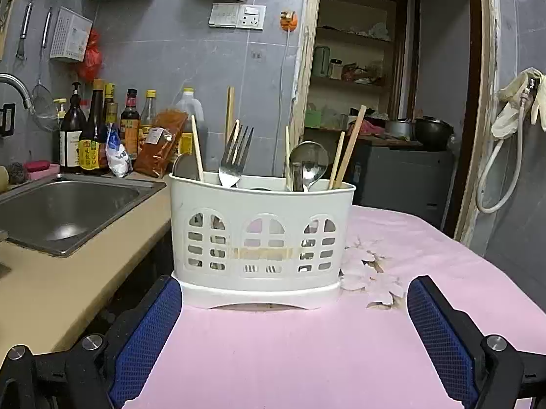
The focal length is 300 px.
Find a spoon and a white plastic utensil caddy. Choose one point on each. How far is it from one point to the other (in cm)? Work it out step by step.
Spoon: at (307, 160), depth ≈ 31.7 cm
White plastic utensil caddy: at (244, 245), depth ≈ 27.0 cm
Gap across the image ≈ 10.1 cm
Depth gap = 31.7 - 27.0 = 4.7 cm
Total distance = sqrt(gap across the image^2 + depth gap^2) = sqrt(10.1^2 + 4.7^2) = 11.1 cm
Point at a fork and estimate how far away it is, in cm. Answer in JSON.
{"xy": [236, 150], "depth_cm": 30.7}
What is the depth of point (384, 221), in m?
0.625
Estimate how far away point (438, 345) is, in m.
0.079
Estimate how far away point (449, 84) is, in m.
1.420
